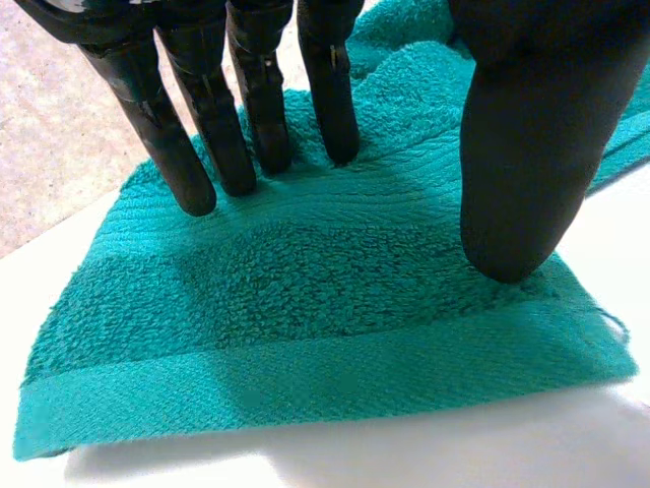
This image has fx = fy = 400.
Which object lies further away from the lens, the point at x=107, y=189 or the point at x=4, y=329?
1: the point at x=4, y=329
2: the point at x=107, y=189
2
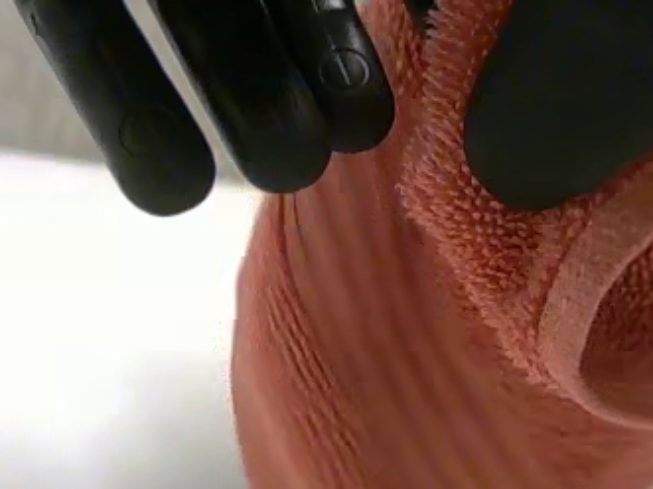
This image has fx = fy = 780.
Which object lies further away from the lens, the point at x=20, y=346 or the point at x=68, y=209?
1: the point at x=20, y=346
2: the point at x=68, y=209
2
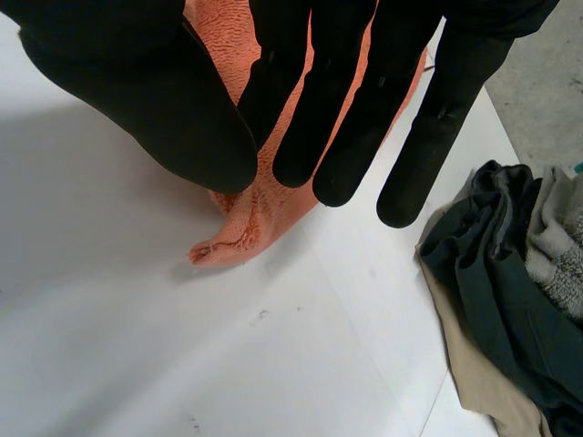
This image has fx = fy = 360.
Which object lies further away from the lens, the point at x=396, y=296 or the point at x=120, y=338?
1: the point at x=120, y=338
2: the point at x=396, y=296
2
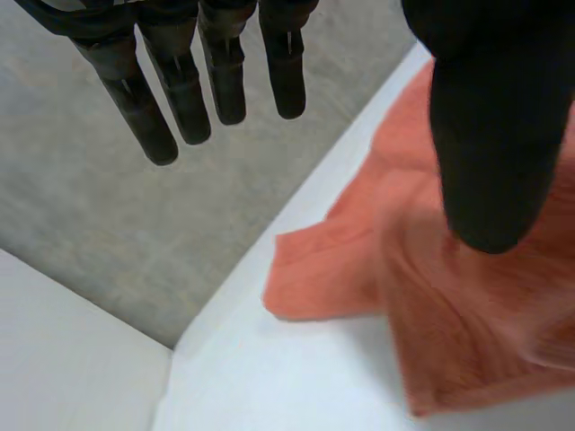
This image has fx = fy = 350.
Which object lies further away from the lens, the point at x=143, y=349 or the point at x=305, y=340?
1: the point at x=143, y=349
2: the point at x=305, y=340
1
